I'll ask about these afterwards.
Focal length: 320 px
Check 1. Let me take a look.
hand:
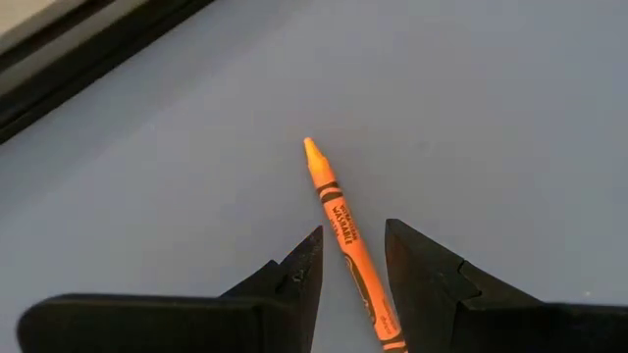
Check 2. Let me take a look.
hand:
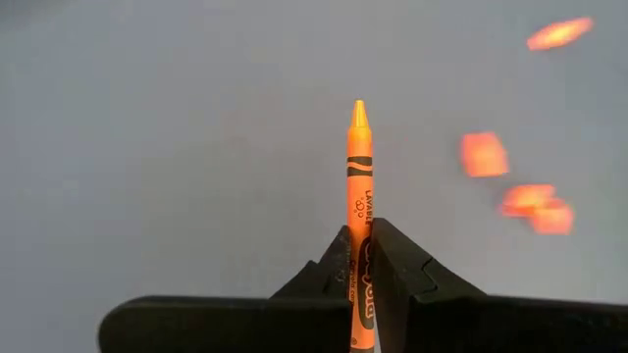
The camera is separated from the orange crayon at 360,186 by 0.099 m.
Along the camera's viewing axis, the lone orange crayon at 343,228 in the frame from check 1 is 0.119 m out.
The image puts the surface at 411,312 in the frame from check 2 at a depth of 0.059 m.
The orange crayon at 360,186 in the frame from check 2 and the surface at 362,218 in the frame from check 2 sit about 0.010 m from each other.
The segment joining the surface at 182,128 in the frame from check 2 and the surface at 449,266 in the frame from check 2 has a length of 0.142 m.
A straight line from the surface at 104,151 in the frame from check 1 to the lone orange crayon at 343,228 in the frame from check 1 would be 0.099 m long.
